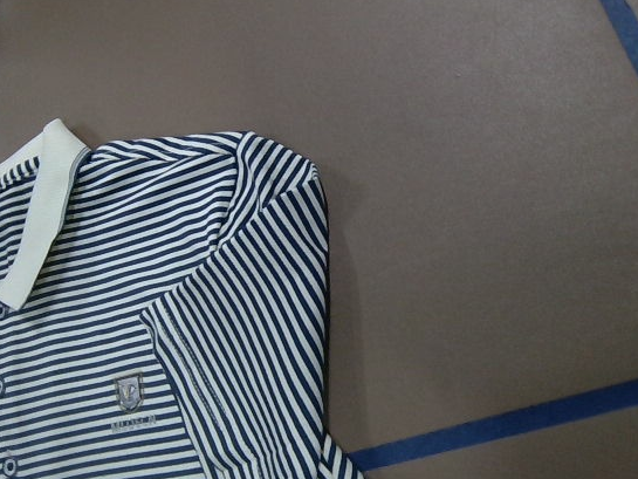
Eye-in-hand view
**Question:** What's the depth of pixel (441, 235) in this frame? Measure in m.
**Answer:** 0.261 metres

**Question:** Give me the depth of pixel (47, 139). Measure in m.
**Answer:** 0.353 metres

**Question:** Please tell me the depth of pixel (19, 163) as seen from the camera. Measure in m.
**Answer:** 0.366 metres

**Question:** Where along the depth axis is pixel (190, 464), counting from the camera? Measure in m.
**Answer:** 0.286 metres

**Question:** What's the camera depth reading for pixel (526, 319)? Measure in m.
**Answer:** 0.240 metres

